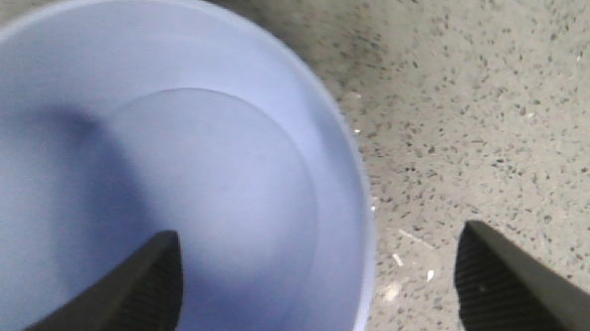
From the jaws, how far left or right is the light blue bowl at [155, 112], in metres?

0.069 m left, more or less.

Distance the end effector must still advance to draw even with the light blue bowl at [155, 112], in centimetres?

Close to 9.6 cm.

